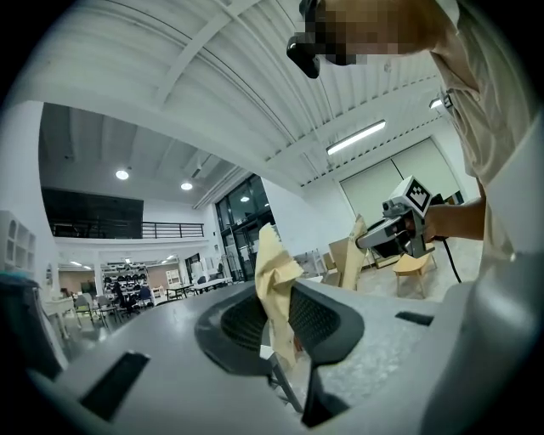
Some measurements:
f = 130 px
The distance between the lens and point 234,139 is 1.6 m.
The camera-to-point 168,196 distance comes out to 5.9 m.
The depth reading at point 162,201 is 5.6 m.
